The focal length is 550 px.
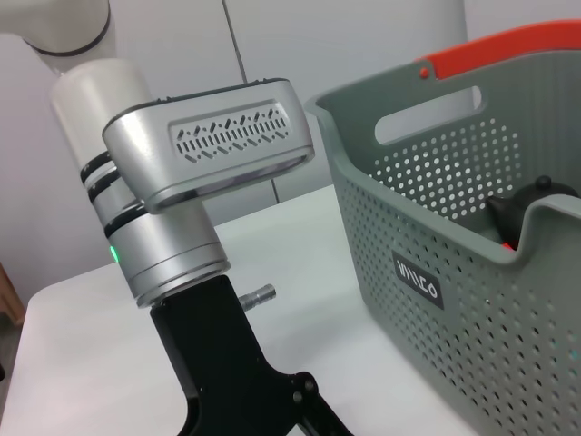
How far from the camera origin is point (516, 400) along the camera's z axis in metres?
0.286

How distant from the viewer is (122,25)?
2.256 feet

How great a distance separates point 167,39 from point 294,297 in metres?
0.386

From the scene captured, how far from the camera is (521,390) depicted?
10.97 inches

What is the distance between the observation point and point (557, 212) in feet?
0.661

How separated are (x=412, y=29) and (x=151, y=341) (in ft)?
1.848

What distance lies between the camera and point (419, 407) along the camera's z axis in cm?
38.2

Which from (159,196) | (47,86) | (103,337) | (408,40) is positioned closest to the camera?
(159,196)

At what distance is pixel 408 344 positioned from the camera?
401mm

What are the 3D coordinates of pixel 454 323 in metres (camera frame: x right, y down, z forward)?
(0.091, 0.058, 0.316)

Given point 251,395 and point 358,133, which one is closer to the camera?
point 251,395

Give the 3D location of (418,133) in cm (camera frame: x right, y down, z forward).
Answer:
(11.3, -8.2, 50.8)

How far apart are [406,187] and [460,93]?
1.354 feet

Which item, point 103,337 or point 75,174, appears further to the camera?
point 75,174

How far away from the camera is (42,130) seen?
27.81 inches

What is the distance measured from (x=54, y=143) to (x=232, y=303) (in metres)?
0.514

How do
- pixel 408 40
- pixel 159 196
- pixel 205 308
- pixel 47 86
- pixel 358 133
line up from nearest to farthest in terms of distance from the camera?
pixel 159 196, pixel 205 308, pixel 358 133, pixel 47 86, pixel 408 40

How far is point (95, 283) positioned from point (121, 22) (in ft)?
1.066

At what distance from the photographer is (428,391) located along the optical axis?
39.2 cm

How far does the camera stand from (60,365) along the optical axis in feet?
1.768

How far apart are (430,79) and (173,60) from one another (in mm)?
372

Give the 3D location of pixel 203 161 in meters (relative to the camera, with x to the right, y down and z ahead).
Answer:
(-0.044, -0.029, 0.263)
